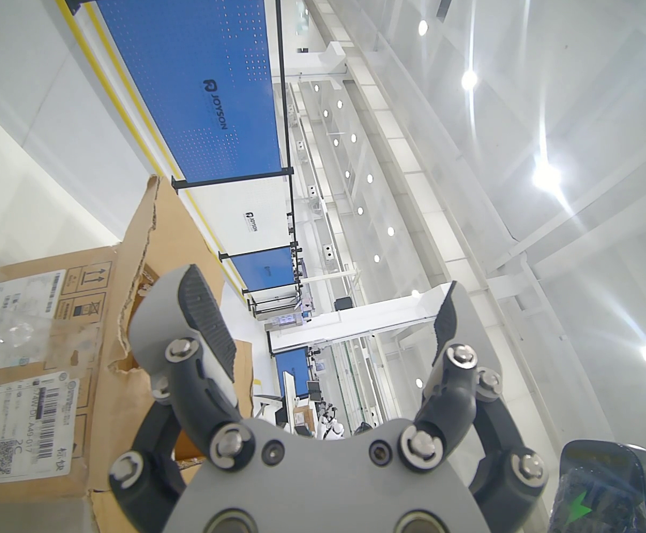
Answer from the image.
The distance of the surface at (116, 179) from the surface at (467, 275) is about 5.57m.
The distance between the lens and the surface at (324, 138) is 8.63m.
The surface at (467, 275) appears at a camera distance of 5.11m.
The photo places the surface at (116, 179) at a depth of 1.58m.
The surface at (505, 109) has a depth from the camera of 4.09m.
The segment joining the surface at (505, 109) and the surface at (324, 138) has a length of 5.69m.
